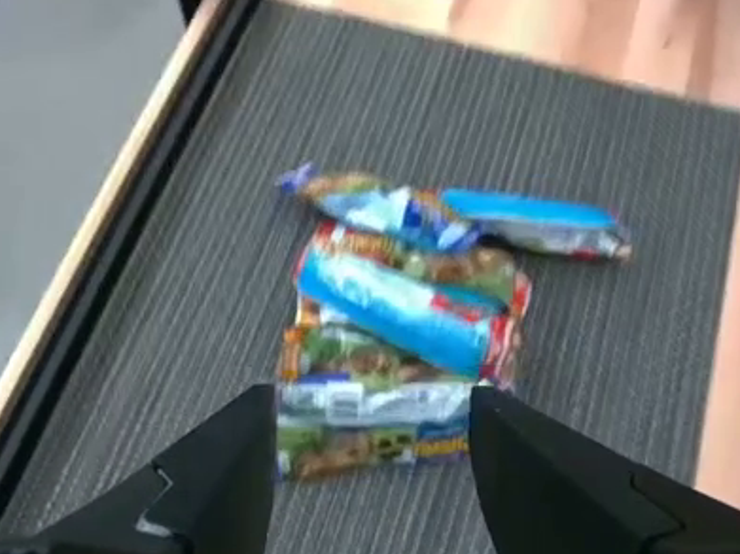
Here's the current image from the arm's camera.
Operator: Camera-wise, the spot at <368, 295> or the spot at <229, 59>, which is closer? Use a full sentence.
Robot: Of the spot at <368, 295> and the spot at <229, 59>, the one in front from the camera's view is the spot at <368, 295>.
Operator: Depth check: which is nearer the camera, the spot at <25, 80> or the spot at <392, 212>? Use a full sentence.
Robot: Comparing how far the spot at <25, 80> and the spot at <392, 212> are from the camera, the nearer is the spot at <392, 212>.
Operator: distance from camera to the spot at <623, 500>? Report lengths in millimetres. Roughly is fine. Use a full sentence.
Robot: The distance between the camera and the spot at <623, 500> comes out to 67 millimeters.
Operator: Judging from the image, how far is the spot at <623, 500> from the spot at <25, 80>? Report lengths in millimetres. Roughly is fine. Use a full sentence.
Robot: The 3D distance between the spot at <623, 500> and the spot at <25, 80> comes to 1724 millimeters.
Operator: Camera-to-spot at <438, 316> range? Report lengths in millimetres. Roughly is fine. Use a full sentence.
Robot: Seen from the camera, the spot at <438, 316> lies at a depth of 328 millimeters.
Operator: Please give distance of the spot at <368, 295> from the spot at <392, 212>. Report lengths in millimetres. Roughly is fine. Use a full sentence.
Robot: Going straight from the spot at <368, 295> to the spot at <392, 212> covers 54 millimeters.
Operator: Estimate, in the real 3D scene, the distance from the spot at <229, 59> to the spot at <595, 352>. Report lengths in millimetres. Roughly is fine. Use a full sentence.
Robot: The spot at <595, 352> lies at a distance from the spot at <229, 59> of about 319 millimeters.
